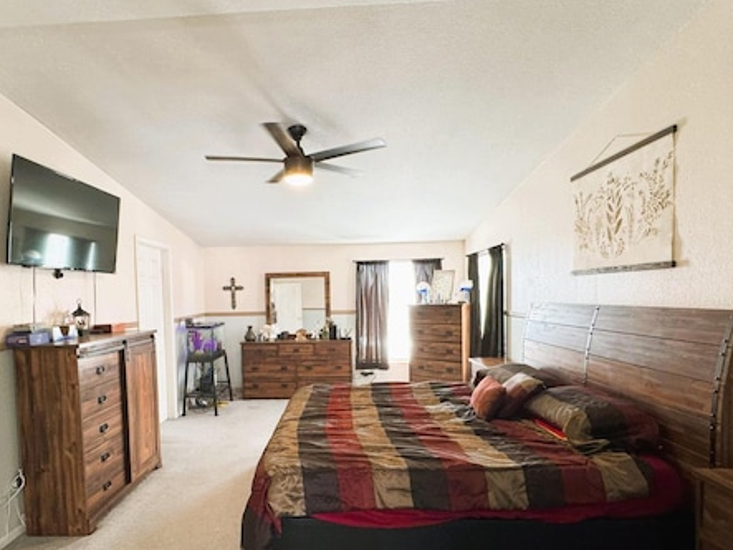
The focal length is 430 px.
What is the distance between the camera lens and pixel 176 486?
9.80 ft

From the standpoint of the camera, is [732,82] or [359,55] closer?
[732,82]

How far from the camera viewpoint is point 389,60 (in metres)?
2.53

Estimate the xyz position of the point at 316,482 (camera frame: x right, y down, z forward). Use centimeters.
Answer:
(-23, 93, 185)

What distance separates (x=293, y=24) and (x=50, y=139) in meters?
2.01

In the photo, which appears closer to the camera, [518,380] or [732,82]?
[732,82]

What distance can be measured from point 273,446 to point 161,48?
7.03ft

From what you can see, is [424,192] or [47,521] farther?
[424,192]

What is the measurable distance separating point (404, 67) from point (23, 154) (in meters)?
2.43

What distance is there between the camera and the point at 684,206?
2322mm

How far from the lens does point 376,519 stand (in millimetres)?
1844

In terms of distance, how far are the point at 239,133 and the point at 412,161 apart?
148 centimetres

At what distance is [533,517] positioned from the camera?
189cm

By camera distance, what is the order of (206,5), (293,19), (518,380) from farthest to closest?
(518,380), (293,19), (206,5)

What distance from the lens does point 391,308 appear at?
6.58 meters

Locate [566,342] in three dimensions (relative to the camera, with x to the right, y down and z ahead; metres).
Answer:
(1.38, 0.49, 3.20)

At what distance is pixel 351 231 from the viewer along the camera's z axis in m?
5.87

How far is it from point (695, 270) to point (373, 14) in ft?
6.39

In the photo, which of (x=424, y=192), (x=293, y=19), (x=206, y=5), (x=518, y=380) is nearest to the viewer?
(x=206, y=5)

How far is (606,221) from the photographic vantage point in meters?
2.88

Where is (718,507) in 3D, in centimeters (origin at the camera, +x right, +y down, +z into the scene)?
(121, 81, 158)

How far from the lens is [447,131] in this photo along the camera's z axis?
3340mm

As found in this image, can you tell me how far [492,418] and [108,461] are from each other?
249cm
